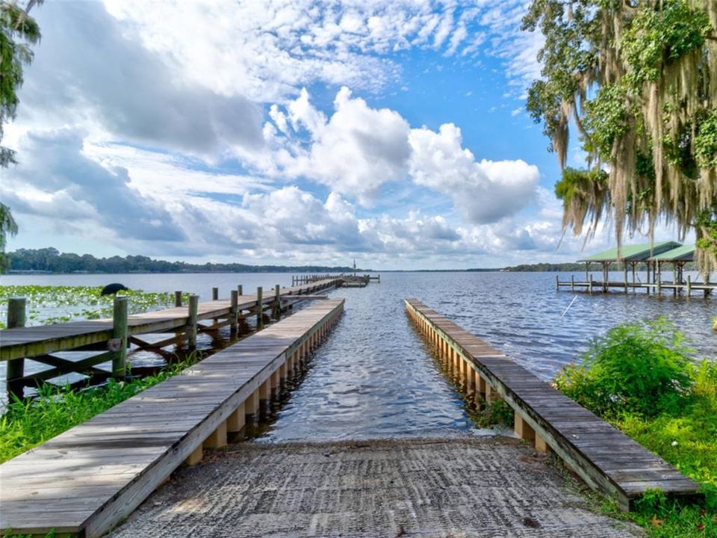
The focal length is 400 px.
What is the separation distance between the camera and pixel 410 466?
3.99 metres

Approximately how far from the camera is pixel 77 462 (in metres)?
3.35

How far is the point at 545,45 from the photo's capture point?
40.5 ft

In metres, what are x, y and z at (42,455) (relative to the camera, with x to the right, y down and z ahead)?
(-2.74, 1.62, 3.51)

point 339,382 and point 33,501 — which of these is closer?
point 33,501

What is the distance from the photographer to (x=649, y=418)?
5555 mm

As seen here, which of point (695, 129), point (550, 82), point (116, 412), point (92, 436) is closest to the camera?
point (92, 436)

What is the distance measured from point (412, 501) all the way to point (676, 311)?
29.5m

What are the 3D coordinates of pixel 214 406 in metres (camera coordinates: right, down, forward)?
(-1.71, 1.63, 4.81)

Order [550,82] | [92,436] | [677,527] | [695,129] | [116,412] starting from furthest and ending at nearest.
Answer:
[550,82], [695,129], [116,412], [92,436], [677,527]

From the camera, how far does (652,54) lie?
27.0 feet

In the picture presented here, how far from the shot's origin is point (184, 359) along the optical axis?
1220 centimetres

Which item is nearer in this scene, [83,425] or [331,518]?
[331,518]

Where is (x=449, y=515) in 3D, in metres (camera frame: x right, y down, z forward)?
(0.67, 1.82, 3.00)

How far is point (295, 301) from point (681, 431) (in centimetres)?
2363

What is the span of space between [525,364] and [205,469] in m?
9.58

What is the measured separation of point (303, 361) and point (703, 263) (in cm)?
1192

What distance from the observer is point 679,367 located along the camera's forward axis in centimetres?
607

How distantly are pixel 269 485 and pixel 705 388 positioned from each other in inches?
277

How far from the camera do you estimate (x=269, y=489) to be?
3.47 m

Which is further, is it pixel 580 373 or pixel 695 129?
pixel 695 129

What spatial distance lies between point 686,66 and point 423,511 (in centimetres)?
992

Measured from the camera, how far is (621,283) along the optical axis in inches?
1681
